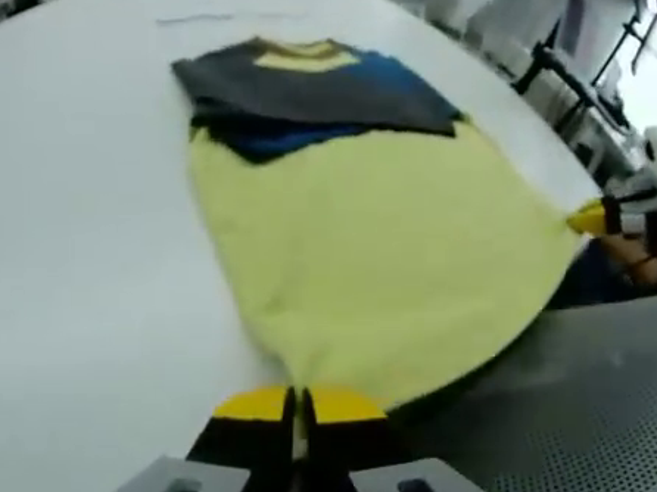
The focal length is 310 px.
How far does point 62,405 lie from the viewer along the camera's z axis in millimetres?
104

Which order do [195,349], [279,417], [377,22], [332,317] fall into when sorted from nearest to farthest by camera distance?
[279,417] < [195,349] < [332,317] < [377,22]

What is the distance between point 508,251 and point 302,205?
0.19m

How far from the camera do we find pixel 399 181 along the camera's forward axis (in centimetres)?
25.9

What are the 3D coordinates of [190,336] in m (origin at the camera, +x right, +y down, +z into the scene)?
(-0.072, 0.048, 0.150)

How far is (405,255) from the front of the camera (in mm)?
215

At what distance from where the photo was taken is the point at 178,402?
12.9cm

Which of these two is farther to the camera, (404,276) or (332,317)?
(404,276)

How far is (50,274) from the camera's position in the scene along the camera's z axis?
0.449 feet

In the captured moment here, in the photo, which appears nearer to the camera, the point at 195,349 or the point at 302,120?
the point at 195,349

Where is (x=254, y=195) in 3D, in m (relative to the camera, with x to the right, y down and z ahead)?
(-0.051, -0.035, 0.210)

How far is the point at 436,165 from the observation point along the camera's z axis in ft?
0.95

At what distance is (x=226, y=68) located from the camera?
0.932 feet

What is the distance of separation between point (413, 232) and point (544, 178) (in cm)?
30.7

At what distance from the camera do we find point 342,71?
1.123ft

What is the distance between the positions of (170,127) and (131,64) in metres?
0.16

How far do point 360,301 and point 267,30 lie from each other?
43.1cm
